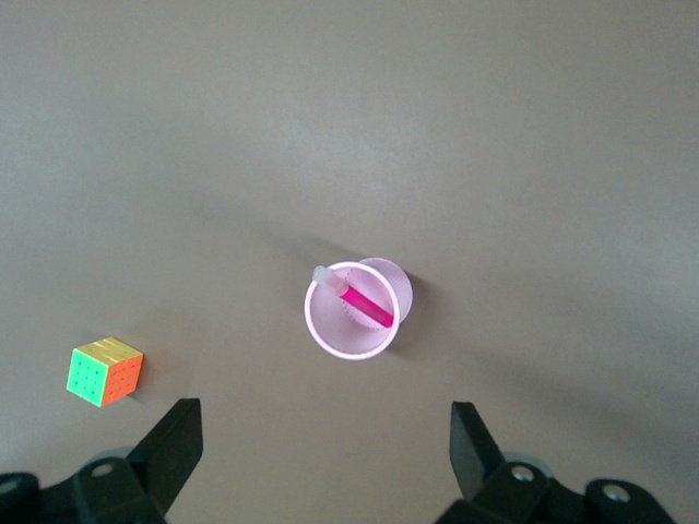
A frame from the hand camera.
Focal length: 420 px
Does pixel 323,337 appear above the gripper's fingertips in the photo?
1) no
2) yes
2)

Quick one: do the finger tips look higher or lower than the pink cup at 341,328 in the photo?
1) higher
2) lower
2)

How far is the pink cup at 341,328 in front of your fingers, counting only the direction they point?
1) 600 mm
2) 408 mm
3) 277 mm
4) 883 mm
3)

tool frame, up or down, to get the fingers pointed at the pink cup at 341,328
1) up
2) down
2)

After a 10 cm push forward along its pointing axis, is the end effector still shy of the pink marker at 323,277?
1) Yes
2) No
1)

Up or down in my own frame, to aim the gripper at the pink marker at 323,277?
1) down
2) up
2)

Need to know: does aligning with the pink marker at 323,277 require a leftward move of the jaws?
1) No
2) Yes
2)

